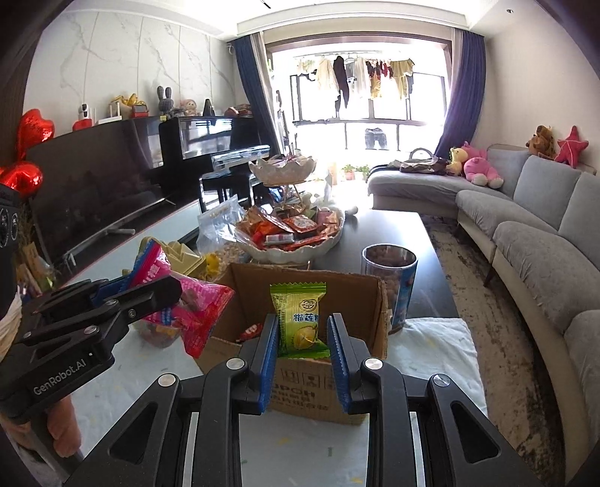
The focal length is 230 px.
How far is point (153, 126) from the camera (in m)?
1.371
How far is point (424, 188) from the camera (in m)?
1.565
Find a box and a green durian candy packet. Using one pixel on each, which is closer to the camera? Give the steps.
Box: at (303, 384), depth ≈ 20.5 cm
Green durian candy packet: at (294, 301), depth ≈ 11.7 cm
Depths: 11.7 < 20.5
Closer to the camera: green durian candy packet
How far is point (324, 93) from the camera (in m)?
2.700
